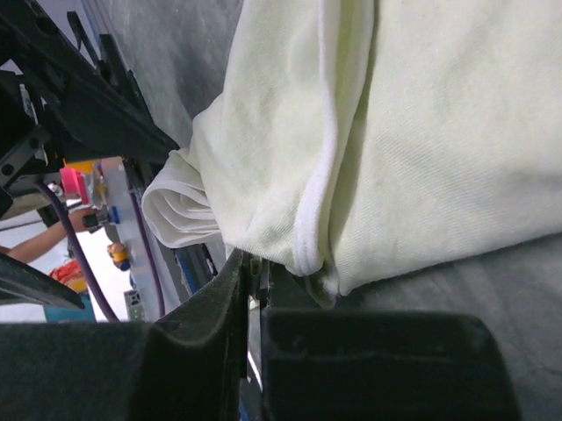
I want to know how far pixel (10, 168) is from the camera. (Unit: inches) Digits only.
7.7
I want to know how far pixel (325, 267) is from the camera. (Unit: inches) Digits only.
4.1
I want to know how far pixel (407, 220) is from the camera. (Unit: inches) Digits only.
3.0
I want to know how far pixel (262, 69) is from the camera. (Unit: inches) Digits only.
4.3
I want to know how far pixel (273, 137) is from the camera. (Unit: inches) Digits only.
4.4
